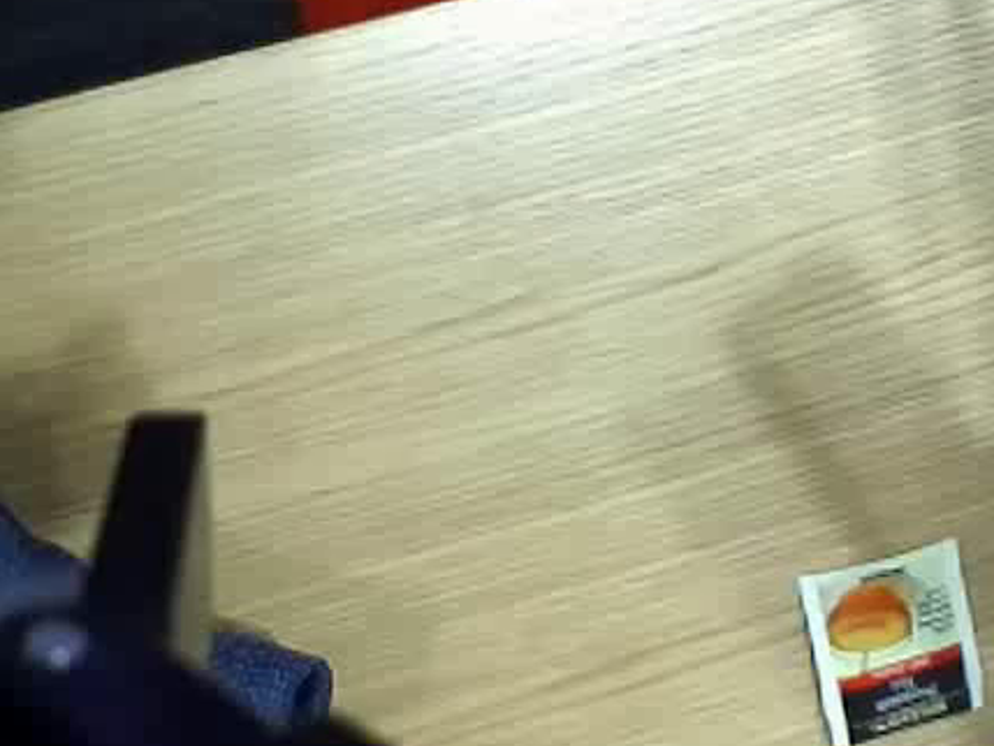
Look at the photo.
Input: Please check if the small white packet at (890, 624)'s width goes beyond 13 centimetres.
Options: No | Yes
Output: No
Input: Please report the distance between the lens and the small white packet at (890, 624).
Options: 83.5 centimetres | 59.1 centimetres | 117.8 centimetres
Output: 59.1 centimetres
